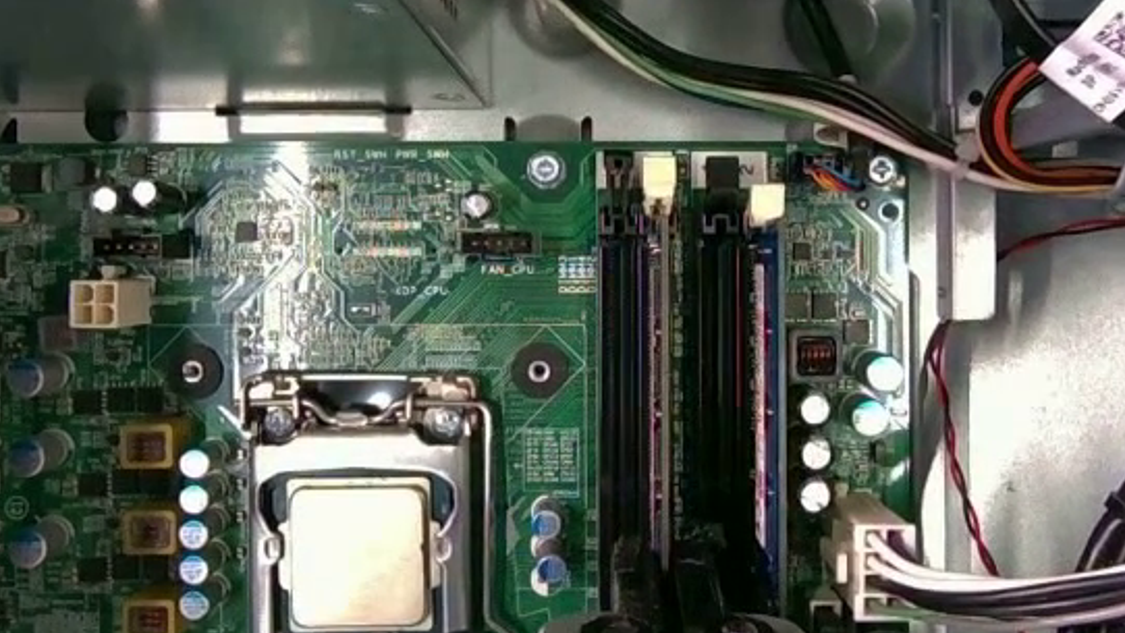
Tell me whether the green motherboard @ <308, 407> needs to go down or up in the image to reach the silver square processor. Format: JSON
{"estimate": "down"}
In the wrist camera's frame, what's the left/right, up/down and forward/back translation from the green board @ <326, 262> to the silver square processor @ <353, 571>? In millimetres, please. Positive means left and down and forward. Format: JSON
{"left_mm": -8, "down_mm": 65, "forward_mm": -6}
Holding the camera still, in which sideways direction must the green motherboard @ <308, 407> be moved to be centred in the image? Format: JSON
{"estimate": "right"}
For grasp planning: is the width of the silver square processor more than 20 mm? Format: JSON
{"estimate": true}
